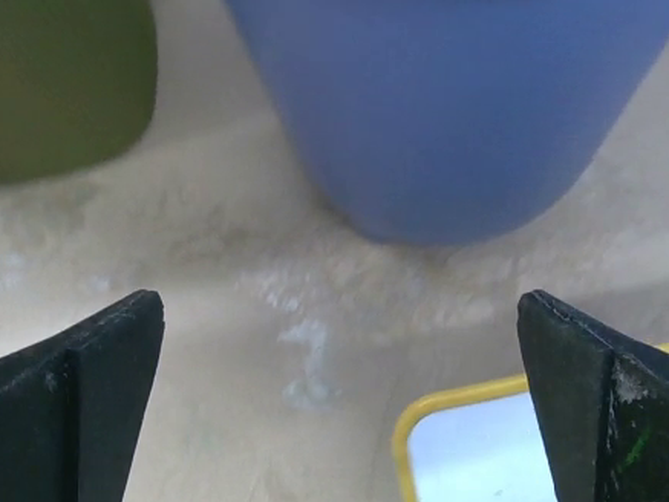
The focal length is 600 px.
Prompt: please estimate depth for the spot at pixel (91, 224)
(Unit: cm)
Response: 45.0

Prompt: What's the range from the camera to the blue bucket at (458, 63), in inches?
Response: 7.7

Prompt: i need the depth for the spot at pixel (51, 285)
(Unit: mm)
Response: 434

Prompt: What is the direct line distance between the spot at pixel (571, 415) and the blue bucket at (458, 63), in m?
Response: 0.123

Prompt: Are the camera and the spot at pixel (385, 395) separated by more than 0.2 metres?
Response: yes

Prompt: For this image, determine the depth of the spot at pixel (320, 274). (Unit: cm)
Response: 41.5

